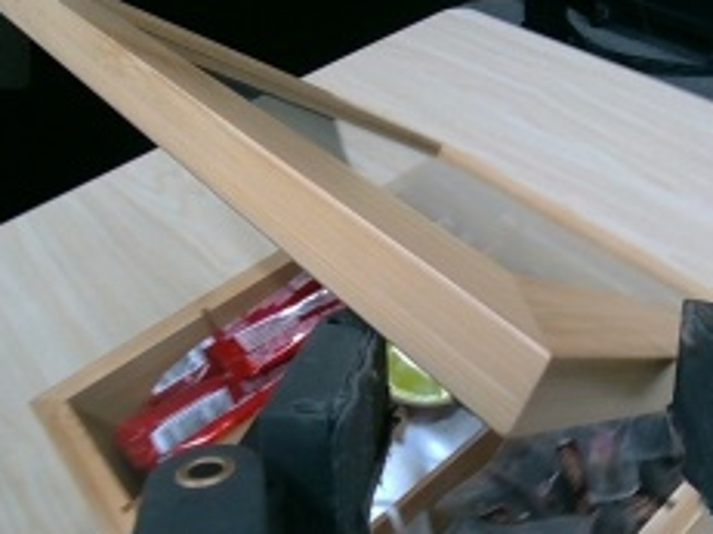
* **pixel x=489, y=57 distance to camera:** 61cm.
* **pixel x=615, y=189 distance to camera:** 45cm.
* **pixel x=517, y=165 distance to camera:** 49cm.
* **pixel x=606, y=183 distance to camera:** 45cm.
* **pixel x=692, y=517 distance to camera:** 21cm.
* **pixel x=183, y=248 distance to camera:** 49cm.
